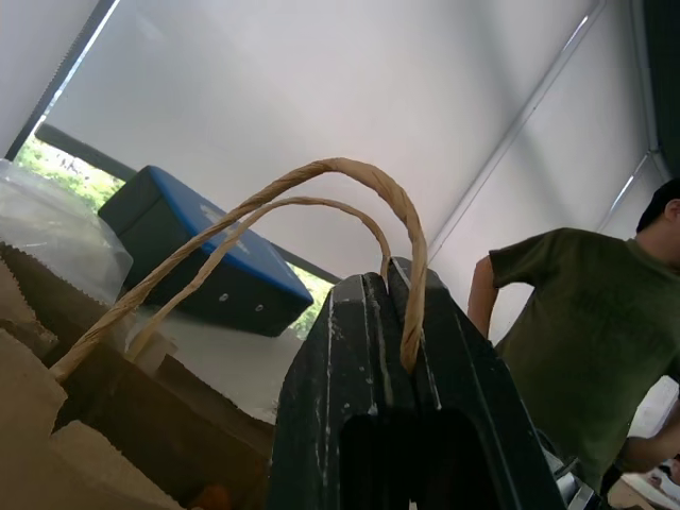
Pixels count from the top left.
### Now find how far the dark green shirt located at x=595, y=352 is from the spot at x=469, y=334.
(1) 58.2 cm
(2) 30.0 cm
(3) 112.9 cm
3

### How far is the dark green shirt located at x=595, y=352 from me, looking through this camera?
(1) 26.1 cm
(2) 100.3 cm
(3) 51.1 cm
(4) 13.3 cm
2

### Tell me how far into the scene the spot at x=594, y=409 sits, measured from the camera.
(1) 53.0 cm
(2) 100.3 cm
2

### Hey, which is nearer the camera, the spot at x=136, y=57 or the spot at x=95, y=272?
(1) the spot at x=136, y=57
(2) the spot at x=95, y=272
2

### The spot at x=558, y=304 or the spot at x=376, y=330: which one is farther away from the camera?
(1) the spot at x=558, y=304
(2) the spot at x=376, y=330
1

### If I drew a straight line from the spot at x=123, y=426 to the spot at x=594, y=409, how long would it be?
(1) 113.0 cm
(2) 61.8 cm
1

### how far apart the spot at x=136, y=57 and the spot at x=95, y=272
(1) 49.2 cm
(2) 73.1 cm
1

### the camera and the spot at x=469, y=334 less than 10 cm apart?
(1) Yes
(2) No
1

